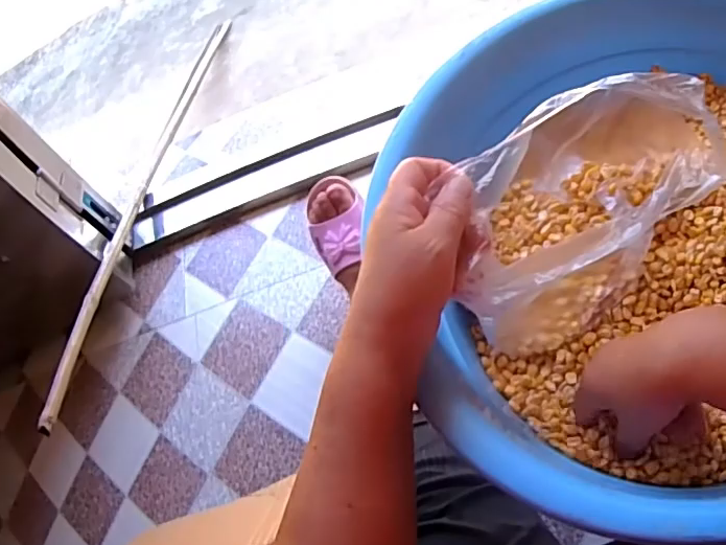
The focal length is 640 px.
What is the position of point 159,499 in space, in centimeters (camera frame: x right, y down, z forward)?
(-36.4, 37.2, 100.3)

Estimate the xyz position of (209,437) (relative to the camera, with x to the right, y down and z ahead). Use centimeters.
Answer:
(-26.5, 26.6, 102.4)

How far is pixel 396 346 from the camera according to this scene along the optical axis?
352mm

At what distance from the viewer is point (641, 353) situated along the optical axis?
0.34 m

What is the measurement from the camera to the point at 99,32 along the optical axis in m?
2.35

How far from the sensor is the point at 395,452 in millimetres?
351

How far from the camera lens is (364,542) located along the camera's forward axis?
31.9cm

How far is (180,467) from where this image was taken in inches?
40.14

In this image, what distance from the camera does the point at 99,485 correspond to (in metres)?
1.05

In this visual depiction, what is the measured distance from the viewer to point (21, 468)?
1.12 meters

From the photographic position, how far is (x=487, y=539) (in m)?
0.55

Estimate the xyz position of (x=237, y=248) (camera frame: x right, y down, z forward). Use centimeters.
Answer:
(-23.7, -4.2, 119.1)
